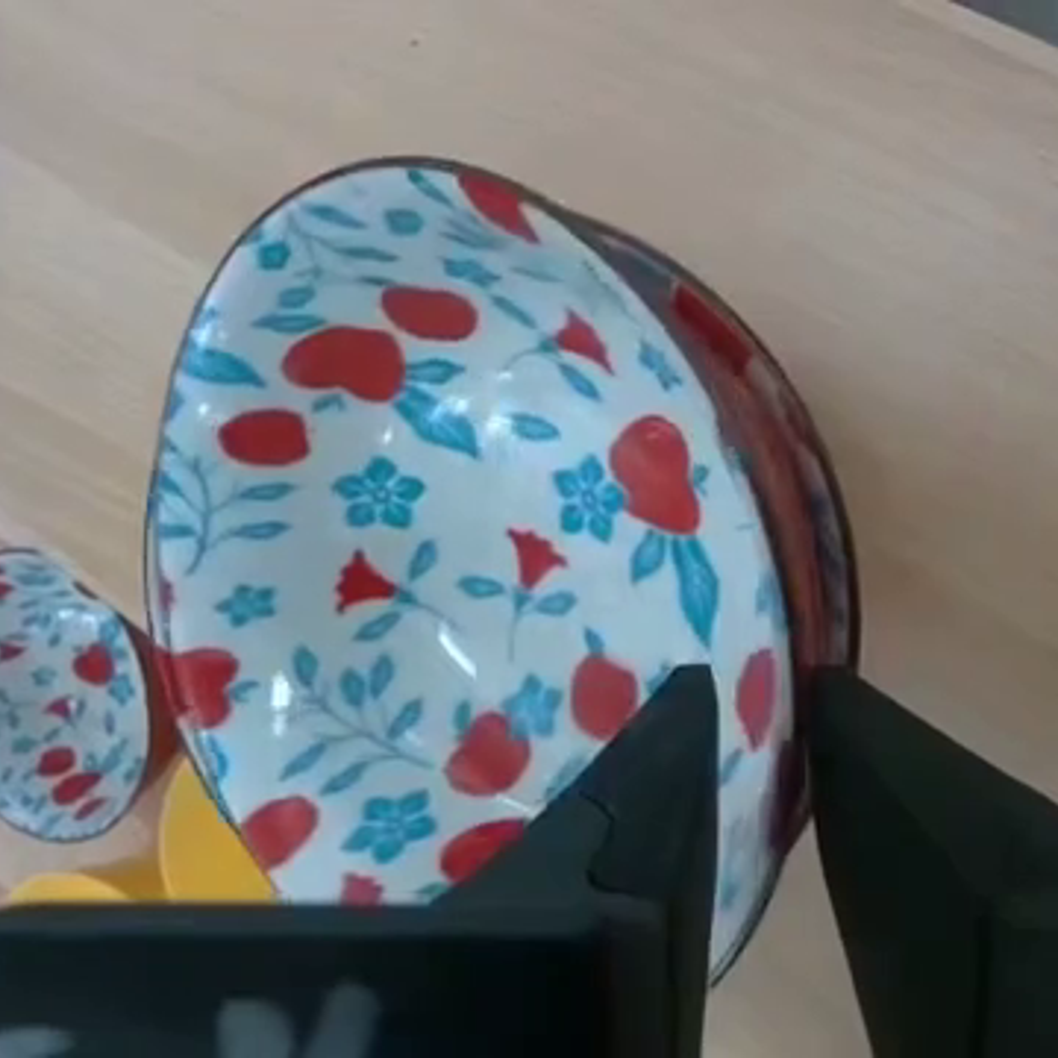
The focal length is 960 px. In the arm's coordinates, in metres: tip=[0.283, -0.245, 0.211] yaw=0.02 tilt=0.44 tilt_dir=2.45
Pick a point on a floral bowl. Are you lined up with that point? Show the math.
Floral bowl: at (459, 533)
Spot straight below the gripper: (862, 605)
Gap right in the picture ≈ -0.065 m
Gap up in the picture ≈ 0.014 m
Picture right, in the arm's axes = (cos(yaw), sin(yaw)) = (cos(0.02), sin(0.02)) = (1.000, 0.020)
Picture up, in the arm's axes = (-sin(yaw), cos(yaw)) = (-0.020, 1.000)
Move = gap right × picture right + gap up × picture up = -0.065 × (1.000, 0.020) + 0.014 × (-0.020, 1.000) = (-0.065, 0.013) m
Goal = tip + move = (0.283, -0.245) + (-0.065, 0.013) = (0.218, -0.232) m
Distance to move = √((-0.065)² + 0.013²) = 0.066 m
Lined up (within 0.02 m)? 0.066 ≥ 0.02, so no
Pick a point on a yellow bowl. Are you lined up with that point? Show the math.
Yellow bowl: at (210, 871)
Spot straight below the gripper: (862, 605)
Gap right in the picture ≈ -0.279 m
Gap up in the picture ≈ -0.140 m
Picture right, in the arm's axes = (cos(yaw), sin(yaw)) = (cos(0.02), sin(0.02)) = (1.000, 0.020)
Picture up, in the arm's axes = (-sin(yaw), cos(yaw)) = (-0.020, 1.000)
Move = gap right × picture right + gap up × picture up = -0.279 × (1.000, 0.020) + (-0.140) × (-0.020, 1.000) = (-0.276, -0.146) m
Goal = tip + move = (0.283, -0.245) + (-0.276, -0.146) = (0.007, -0.391) m
Distance to move = √((-0.276)² + (-0.146)²) = 0.312 m
Lined up (within 0.02 m)? 0.312 ≥ 0.02, so no
